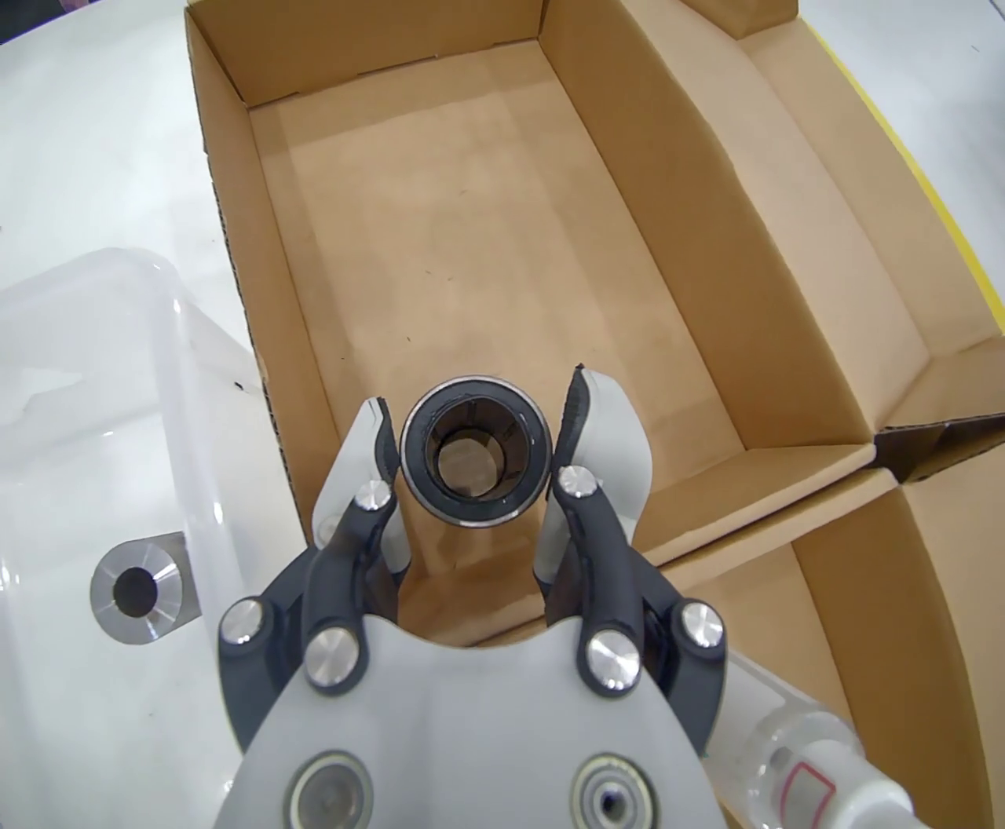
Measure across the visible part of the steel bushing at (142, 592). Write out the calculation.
Physical size ≈ 3.8 cm
Edges: (130, 541), (153, 640)
Size in the image = √((153 − 130)² + (640 − 541)²) = 102 px
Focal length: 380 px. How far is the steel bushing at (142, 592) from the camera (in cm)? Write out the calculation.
Depth = focal length × physical size ÷ size in the image = 380 × 3.8 ÷ 102 = 14.2 cm
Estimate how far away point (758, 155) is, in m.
0.173
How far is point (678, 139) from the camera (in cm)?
17.6
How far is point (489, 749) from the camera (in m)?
0.048
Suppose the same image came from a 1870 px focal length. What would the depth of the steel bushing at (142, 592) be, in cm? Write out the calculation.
Depth = focal length × physical size ÷ size in the image = 1870 × 3.8 ÷ 102 = 69.7 cm
